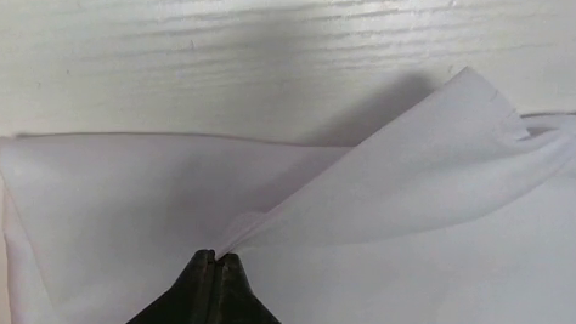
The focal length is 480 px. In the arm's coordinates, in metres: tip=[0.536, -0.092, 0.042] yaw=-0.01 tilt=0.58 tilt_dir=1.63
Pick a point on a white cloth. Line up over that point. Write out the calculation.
White cloth: at (472, 229)
Going straight down, the gripper lands at: (223, 237)
Offset right in the image ≈ 0.086 m
Offset up in the image ≈ 0.005 m
Image right, in the arm's axes = (cos(yaw), sin(yaw)) = (cos(-0.01), sin(-0.01)) = (1.000, -0.010)
Image up, in the arm's axes = (-sin(yaw), cos(yaw)) = (0.010, 1.000)
Move = offset right × image right + offset up × image up = 0.086 × (1.000, -0.010) + 0.005 × (0.010, 1.000) = (0.086, 0.004) m
Target = tip + move = (0.536, -0.092) + (0.086, 0.004) = (0.622, -0.088) m
Distance to move = √(0.086² + 0.004²) = 0.086 m
Already lined up (within 0.02 m)? 0.086 ≥ 0.02, so no
